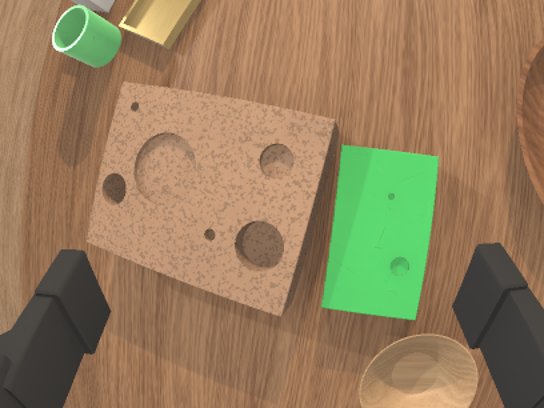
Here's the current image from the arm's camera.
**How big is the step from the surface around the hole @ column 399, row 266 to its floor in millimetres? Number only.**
3

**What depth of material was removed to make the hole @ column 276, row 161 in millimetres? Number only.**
6

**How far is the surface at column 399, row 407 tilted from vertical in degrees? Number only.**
44

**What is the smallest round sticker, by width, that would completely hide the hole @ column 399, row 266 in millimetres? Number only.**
13

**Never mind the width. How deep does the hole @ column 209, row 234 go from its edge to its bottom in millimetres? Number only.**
7

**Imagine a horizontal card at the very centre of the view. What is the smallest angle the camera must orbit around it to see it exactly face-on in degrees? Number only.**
14

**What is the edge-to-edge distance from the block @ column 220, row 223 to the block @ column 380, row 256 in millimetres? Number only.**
6

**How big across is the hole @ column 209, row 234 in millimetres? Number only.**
8

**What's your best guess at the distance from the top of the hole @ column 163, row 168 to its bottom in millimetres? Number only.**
5

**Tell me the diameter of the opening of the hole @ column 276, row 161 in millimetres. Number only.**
23

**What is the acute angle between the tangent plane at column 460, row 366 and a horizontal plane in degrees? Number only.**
47

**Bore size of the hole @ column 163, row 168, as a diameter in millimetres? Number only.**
52

